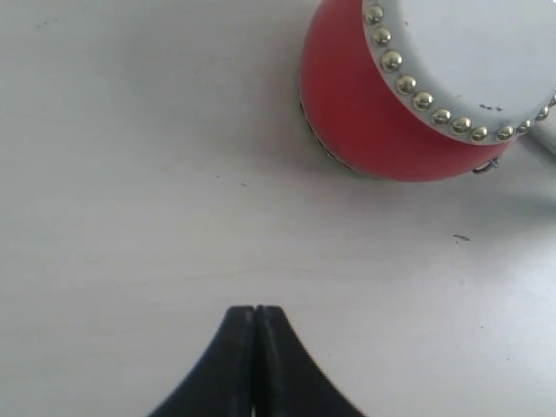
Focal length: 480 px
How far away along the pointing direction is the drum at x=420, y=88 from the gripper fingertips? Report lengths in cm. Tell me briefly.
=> 13.3 cm from the fingertips.
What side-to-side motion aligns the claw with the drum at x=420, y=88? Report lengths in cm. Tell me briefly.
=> Roughly 7.6 cm right for the drum at x=420, y=88.
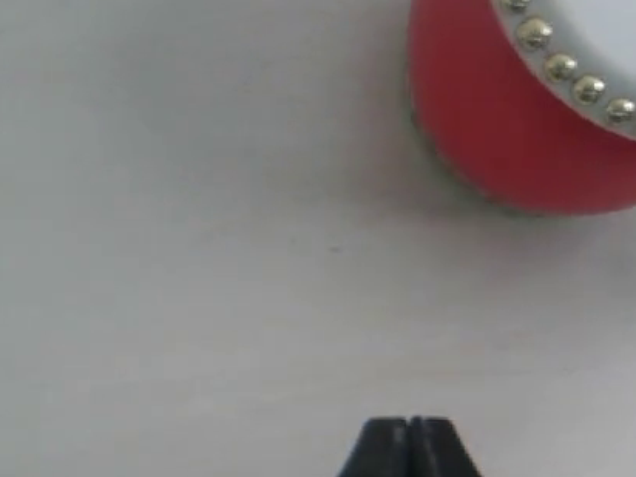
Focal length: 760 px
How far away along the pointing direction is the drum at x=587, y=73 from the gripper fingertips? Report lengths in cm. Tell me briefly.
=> 13.8 cm from the fingertips.
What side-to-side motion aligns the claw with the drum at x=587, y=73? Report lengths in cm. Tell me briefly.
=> Roughly 5.3 cm right for the drum at x=587, y=73.
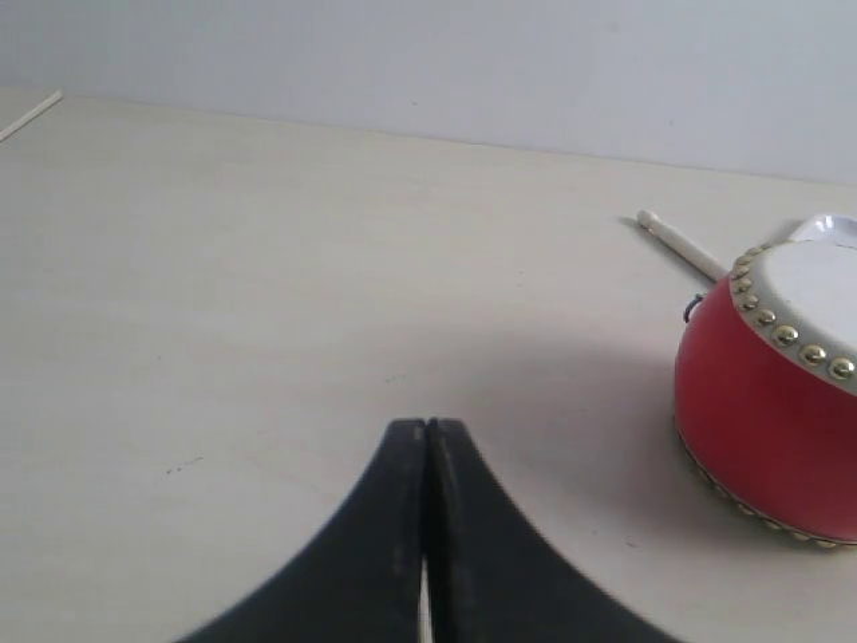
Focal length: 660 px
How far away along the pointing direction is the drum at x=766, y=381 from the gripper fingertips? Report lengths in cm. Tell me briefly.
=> 15.5 cm from the fingertips.
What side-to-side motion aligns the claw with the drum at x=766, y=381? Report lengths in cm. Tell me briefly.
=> Roughly 14.6 cm right for the drum at x=766, y=381.
